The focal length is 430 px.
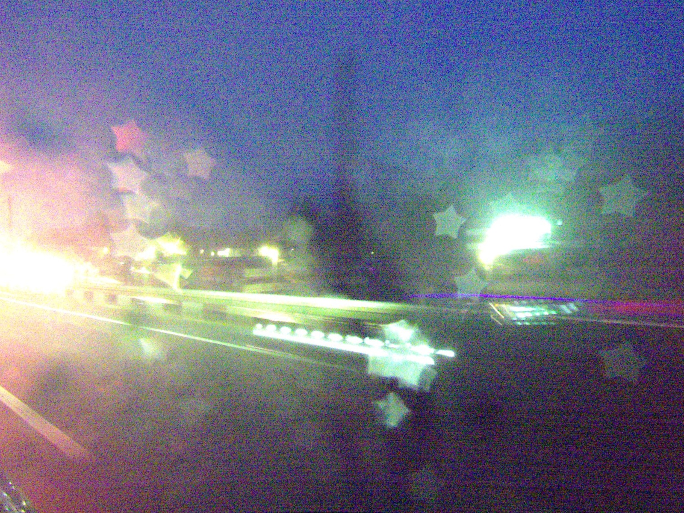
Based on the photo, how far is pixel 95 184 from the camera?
10.9ft

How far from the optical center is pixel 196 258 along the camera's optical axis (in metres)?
44.0

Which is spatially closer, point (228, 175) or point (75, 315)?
point (228, 175)

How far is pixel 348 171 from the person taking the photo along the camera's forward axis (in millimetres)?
14340

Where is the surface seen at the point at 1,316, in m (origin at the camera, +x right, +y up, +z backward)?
(-10.10, -1.75, -12.32)

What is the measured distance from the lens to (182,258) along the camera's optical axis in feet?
147

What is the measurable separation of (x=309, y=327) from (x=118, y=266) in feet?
138

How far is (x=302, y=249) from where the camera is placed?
165 ft

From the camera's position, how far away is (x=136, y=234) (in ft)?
185

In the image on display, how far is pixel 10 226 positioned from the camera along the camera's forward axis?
4668 centimetres

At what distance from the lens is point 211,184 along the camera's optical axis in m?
3.16

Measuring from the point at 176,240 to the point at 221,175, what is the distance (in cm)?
4561

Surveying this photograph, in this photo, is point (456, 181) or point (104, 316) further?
point (456, 181)

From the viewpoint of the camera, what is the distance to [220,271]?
217 feet

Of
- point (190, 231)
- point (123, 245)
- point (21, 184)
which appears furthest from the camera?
point (123, 245)

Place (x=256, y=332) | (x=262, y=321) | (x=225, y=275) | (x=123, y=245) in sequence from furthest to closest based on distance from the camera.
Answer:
(x=225, y=275) > (x=123, y=245) > (x=262, y=321) > (x=256, y=332)

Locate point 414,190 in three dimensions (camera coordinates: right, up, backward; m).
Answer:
(6.99, 6.19, -41.44)

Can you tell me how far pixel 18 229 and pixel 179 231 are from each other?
19497mm

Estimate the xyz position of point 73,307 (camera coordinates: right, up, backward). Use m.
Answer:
(-9.73, -1.80, -15.11)

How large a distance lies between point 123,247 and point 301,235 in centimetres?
2410

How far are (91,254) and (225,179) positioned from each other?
7657 centimetres

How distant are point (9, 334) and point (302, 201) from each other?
4313 centimetres

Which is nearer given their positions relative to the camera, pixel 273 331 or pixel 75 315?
pixel 75 315
